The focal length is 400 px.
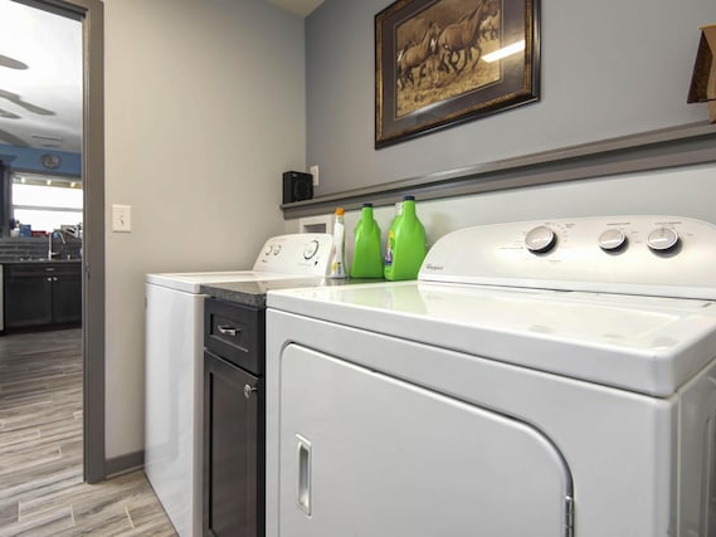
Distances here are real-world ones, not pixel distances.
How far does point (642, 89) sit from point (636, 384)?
1055 millimetres

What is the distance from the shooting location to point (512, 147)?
1368 mm

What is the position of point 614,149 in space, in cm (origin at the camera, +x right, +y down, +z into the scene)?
(67, -31, 106)

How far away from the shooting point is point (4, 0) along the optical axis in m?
2.35

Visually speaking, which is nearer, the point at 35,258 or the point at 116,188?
the point at 116,188

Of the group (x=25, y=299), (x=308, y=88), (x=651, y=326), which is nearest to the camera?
(x=651, y=326)

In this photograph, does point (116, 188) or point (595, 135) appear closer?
point (595, 135)

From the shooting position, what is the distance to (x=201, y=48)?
200 cm

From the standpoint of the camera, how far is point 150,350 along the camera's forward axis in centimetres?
170

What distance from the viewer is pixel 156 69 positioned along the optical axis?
186cm

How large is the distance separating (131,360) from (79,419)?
0.97 meters

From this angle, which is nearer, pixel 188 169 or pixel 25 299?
pixel 188 169

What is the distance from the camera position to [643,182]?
1.04 metres

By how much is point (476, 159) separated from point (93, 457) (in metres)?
1.99

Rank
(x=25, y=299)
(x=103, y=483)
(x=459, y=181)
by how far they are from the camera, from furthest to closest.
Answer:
(x=25, y=299) > (x=103, y=483) > (x=459, y=181)

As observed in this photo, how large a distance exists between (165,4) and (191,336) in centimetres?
161

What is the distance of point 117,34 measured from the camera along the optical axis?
1749mm

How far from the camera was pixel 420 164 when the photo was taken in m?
1.69

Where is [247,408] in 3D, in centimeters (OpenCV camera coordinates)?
(-28, 35, 102)

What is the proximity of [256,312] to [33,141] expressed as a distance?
6204 mm

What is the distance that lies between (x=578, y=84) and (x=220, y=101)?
163 centimetres

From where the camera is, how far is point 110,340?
1757 millimetres

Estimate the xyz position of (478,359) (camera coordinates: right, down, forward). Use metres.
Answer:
(0.15, 0.11, 0.50)
